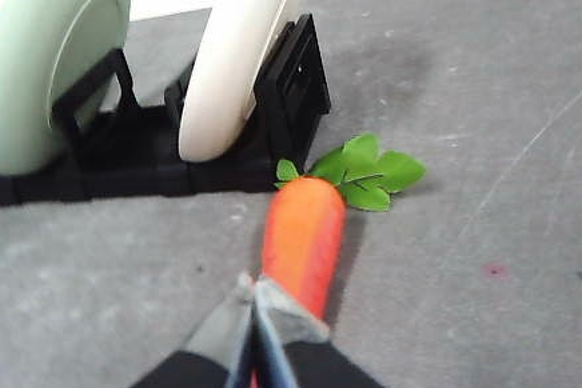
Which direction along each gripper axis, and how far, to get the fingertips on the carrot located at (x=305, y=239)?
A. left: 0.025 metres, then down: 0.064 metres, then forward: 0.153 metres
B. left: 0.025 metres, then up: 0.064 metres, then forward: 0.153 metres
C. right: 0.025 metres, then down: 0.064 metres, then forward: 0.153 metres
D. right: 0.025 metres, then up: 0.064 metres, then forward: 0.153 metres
C.
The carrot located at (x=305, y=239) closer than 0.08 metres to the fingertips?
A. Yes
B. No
B.
